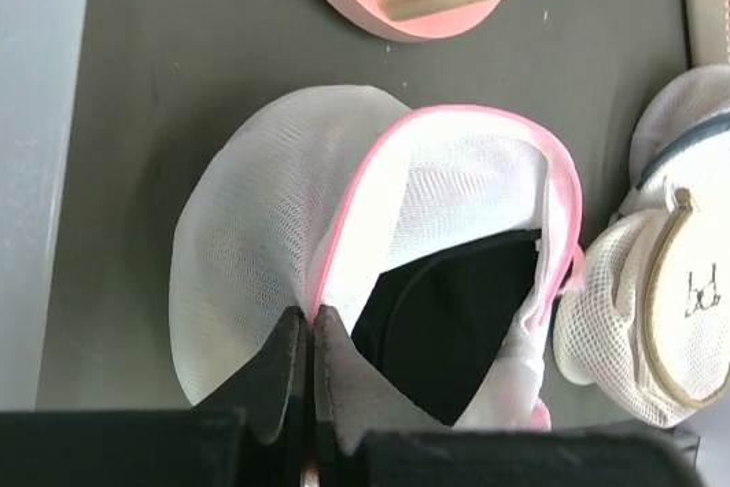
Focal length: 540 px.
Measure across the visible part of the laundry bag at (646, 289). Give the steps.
Real size ≈ 26.1 cm
Opposite edges: (646, 111), (646, 421)
Size in pixels = 421 − 111 = 310 px
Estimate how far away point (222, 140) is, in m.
0.223
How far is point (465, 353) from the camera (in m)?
0.227
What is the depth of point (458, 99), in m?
0.313
